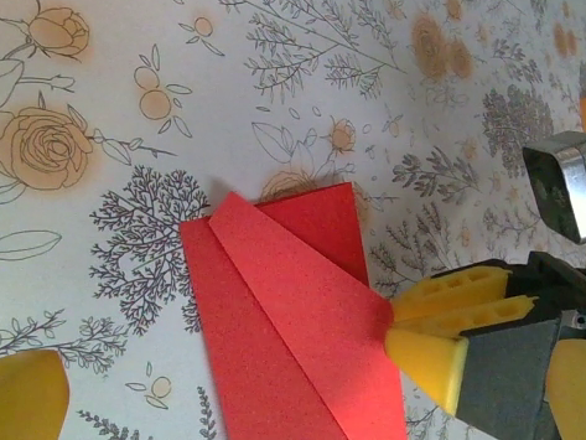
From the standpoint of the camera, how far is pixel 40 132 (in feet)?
0.495

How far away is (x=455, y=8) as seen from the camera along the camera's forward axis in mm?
347

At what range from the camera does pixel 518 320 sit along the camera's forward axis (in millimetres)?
190

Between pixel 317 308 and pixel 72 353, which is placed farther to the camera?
pixel 317 308

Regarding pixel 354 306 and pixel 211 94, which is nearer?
pixel 211 94

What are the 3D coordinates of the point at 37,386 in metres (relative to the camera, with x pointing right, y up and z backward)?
(-0.046, -0.030, -0.088)

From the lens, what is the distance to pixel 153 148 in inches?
6.97

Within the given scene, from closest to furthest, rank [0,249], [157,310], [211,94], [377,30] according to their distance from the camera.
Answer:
[0,249] → [157,310] → [211,94] → [377,30]

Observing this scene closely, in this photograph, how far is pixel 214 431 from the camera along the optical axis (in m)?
0.188

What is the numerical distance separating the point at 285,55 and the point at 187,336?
13.4 centimetres

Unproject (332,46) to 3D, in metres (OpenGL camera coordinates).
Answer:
(0.021, 0.091, -0.249)

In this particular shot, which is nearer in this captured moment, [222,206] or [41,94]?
[41,94]

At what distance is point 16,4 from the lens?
0.148m

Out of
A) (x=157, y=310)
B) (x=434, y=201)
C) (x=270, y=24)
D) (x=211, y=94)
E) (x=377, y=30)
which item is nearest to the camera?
(x=157, y=310)

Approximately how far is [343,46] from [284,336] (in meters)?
0.154

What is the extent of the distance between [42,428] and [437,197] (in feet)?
0.871

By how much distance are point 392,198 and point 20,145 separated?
7.51 inches

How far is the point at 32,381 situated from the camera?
8.6 centimetres

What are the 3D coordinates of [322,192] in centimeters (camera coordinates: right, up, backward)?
(1.4, 1.3, -22.5)

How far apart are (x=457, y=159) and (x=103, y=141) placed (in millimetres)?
246

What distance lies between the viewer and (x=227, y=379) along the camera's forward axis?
19.2 cm

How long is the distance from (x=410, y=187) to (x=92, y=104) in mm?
189

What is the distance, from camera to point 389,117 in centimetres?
28.0
